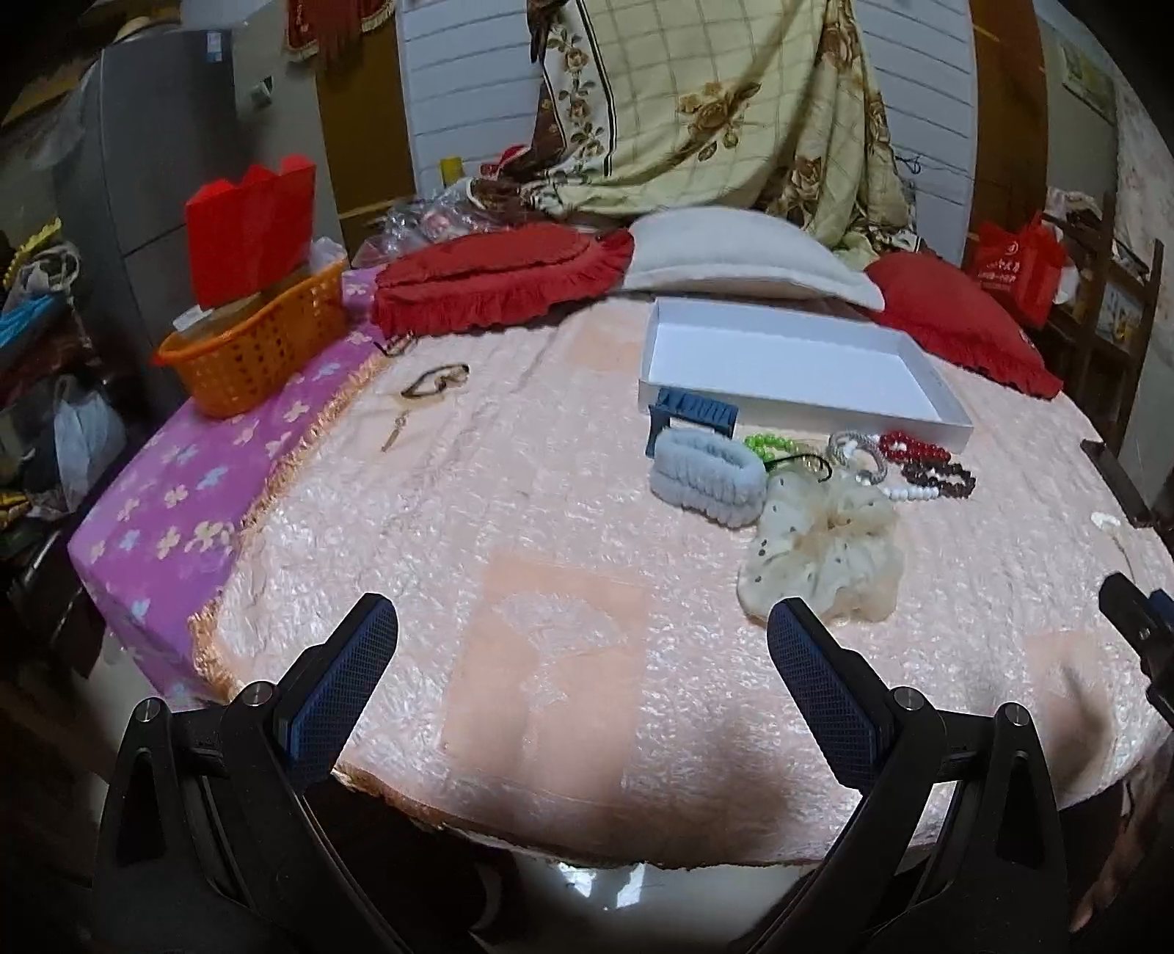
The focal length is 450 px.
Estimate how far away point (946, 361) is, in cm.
46.8
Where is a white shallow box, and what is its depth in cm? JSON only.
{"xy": [778, 360], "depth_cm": 45.7}
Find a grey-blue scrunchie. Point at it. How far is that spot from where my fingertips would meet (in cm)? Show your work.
Where the fingertips would meet: at (580, 598), depth ≈ 13.1 cm
Grey-blue scrunchie: at (709, 474), depth ≈ 27.4 cm
Forward = object depth - fingertip depth = 27.4 - 13.1 = 14.3 cm
Right of the fingertips ≈ 8.0 cm
Down from the fingertips ≈ -3.8 cm
Distance = √(forward² + right² + down²) = √(14.3² + 8.0² + (-3.8)²) = 16.8 cm
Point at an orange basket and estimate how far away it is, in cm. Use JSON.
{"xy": [257, 346], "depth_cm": 44.4}
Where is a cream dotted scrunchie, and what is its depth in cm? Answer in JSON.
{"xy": [822, 547], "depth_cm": 23.4}
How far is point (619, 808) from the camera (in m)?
0.167
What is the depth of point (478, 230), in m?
0.929
